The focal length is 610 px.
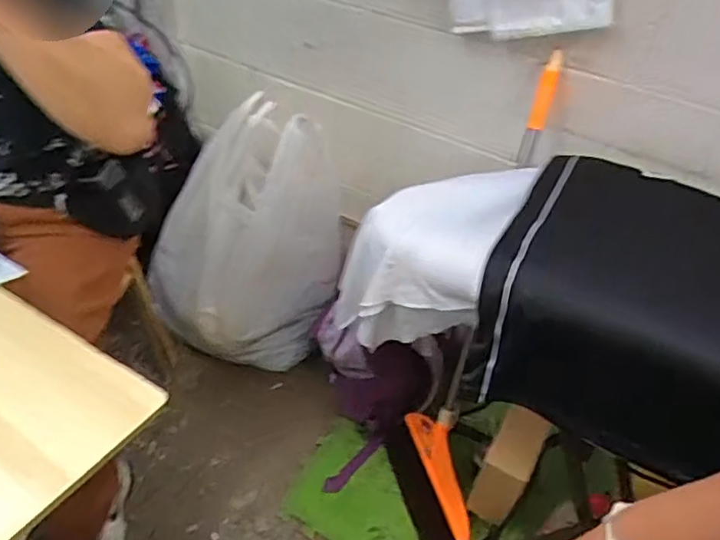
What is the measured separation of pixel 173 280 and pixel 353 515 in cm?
65.6

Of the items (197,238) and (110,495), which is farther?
(197,238)

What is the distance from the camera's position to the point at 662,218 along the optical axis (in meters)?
0.840

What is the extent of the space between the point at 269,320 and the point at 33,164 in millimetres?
689

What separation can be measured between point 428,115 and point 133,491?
3.174 ft

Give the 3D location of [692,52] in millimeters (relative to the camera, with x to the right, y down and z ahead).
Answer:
(487, -320, 932)

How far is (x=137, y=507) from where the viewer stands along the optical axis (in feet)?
3.924

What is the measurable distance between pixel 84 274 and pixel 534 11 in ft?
2.793

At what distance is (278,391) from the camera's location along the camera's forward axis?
1.472 meters

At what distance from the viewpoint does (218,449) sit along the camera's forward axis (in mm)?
1348

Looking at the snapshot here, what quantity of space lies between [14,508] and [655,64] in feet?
3.451

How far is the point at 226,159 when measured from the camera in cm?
128.9

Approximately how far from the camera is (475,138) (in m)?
1.220

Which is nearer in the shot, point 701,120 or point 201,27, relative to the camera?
point 701,120

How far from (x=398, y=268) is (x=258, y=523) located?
672 mm

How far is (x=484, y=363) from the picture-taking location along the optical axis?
790 millimetres

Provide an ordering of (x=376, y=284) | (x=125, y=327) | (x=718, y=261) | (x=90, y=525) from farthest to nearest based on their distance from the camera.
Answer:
(x=125, y=327), (x=90, y=525), (x=376, y=284), (x=718, y=261)

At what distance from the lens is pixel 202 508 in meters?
1.236

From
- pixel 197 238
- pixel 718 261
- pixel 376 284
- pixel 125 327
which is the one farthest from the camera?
pixel 125 327

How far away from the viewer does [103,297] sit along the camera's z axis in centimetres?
104.2

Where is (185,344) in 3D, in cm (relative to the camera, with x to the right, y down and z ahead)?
(-43.0, 18.5, 149.3)

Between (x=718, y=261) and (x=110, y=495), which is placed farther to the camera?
(x=110, y=495)

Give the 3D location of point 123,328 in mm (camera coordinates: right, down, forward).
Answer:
(-617, 153, 1563)
